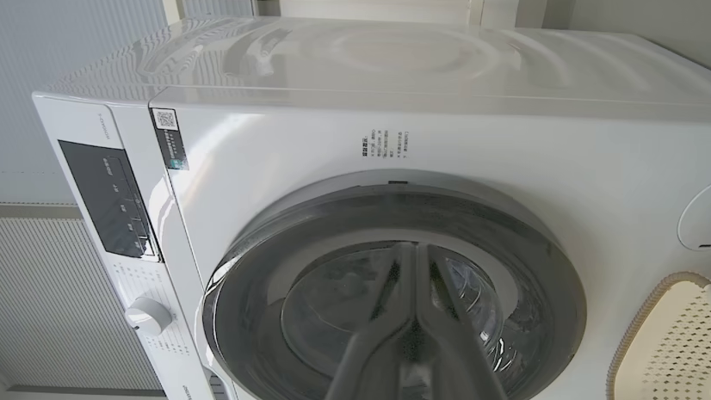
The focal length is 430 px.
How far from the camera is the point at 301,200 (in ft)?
1.379

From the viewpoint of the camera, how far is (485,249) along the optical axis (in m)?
0.412

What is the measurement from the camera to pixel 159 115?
0.414 m

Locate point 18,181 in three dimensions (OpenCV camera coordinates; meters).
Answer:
(-1.063, -0.058, 1.436)

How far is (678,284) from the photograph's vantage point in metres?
0.425

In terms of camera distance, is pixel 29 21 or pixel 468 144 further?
pixel 29 21

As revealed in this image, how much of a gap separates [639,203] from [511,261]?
0.507 ft

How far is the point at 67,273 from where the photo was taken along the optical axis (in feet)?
5.209

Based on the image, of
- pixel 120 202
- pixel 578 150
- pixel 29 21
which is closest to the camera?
pixel 578 150

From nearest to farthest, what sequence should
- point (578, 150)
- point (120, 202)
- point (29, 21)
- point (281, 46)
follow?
point (578, 150), point (120, 202), point (281, 46), point (29, 21)

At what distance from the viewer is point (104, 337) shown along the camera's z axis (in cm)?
176.0

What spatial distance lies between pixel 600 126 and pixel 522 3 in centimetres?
81.2

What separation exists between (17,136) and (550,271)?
5.074ft

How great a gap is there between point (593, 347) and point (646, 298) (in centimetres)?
10.7

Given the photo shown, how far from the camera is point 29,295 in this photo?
5.465ft

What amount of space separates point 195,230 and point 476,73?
1.193 ft

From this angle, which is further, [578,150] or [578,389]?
[578,389]

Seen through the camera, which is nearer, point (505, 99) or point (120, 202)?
point (505, 99)

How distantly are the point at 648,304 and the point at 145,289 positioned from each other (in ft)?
2.019

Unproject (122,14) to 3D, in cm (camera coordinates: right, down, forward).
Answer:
(-59.3, -47.8, 112.9)

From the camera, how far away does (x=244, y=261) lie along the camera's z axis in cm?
44.2

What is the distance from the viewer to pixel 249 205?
46.1 cm

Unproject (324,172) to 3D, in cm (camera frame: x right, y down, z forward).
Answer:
(-2.8, -2.7, 43.0)
